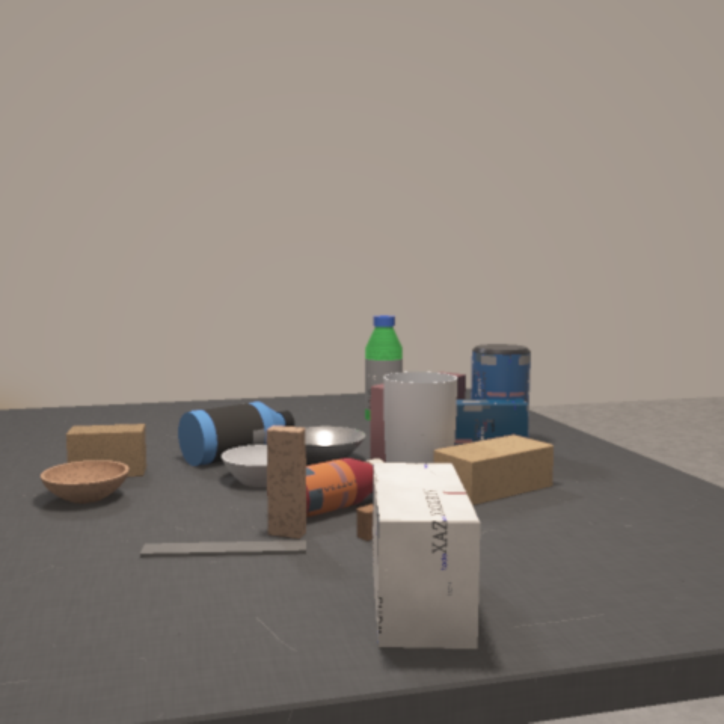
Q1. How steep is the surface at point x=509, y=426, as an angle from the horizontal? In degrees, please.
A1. approximately 90 deg

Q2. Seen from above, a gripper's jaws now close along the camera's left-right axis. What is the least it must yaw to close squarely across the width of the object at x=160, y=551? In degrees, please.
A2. approximately 84 deg

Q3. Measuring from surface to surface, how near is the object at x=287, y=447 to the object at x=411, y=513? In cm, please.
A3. approximately 8 cm

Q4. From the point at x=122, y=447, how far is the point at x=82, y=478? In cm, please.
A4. approximately 6 cm

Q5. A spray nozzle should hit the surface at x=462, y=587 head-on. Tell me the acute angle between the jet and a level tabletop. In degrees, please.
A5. approximately 0 deg

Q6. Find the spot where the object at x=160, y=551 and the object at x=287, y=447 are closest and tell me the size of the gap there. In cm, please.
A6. approximately 1 cm

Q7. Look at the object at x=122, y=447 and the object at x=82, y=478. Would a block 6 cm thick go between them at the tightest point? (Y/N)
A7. N

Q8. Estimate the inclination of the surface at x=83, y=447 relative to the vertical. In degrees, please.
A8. approximately 0 deg

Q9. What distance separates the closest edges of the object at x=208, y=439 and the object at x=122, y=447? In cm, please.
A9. approximately 4 cm

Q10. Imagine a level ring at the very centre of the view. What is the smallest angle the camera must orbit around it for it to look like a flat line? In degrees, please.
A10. approximately 8 deg

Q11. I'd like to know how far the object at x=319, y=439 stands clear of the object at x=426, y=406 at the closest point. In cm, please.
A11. approximately 4 cm

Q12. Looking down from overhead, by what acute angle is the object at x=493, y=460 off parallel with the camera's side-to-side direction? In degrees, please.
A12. approximately 36 deg

